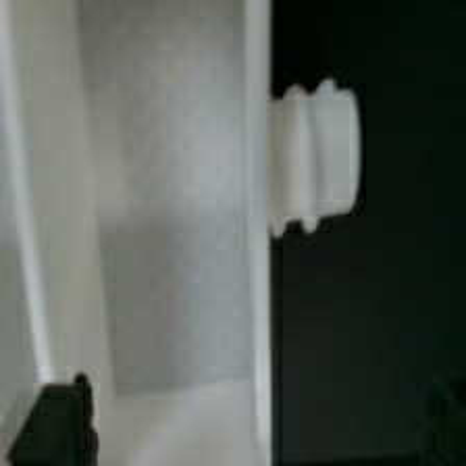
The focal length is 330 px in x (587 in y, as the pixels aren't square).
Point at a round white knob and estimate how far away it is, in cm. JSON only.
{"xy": [313, 150], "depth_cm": 9.3}
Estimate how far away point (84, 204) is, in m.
0.124
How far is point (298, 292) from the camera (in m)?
0.137
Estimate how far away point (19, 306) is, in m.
0.133
